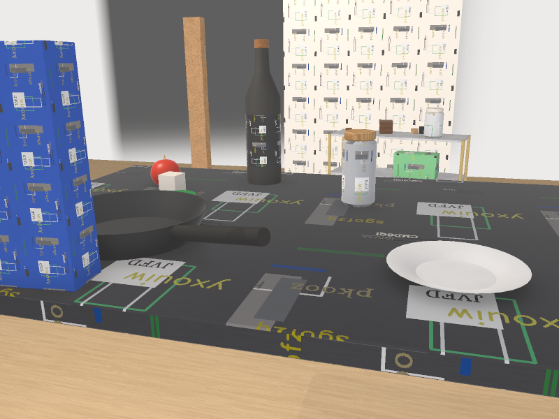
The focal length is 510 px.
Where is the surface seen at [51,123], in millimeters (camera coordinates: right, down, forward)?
(-242, -91, 542)

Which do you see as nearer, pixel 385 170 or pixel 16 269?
pixel 16 269

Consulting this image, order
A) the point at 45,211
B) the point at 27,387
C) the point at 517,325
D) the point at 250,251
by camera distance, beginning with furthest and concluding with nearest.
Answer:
1. the point at 27,387
2. the point at 250,251
3. the point at 45,211
4. the point at 517,325

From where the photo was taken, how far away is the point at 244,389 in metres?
1.80

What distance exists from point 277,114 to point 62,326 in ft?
5.47

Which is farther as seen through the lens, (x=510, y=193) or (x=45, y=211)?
(x=510, y=193)

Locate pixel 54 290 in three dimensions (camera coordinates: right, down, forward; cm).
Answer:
(-26.6, 9.5, 60.1)

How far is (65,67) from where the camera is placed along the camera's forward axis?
56.0 cm

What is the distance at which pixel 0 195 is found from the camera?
57.8 cm

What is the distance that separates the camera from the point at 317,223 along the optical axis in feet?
2.75

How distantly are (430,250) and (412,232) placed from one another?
11.1cm

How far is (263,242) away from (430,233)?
0.32 metres

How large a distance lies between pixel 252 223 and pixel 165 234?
0.614ft

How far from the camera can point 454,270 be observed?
0.63 metres

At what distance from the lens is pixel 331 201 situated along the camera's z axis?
0.97 m

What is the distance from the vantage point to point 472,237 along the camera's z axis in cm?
76.6

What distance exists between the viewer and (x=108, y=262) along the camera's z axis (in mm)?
683

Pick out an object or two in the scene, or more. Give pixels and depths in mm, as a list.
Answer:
- jar (358, 167): 904 mm
- pan (159, 215): 869 mm
- bottle (263, 122): 1065 mm
- block (172, 181): 1023 mm
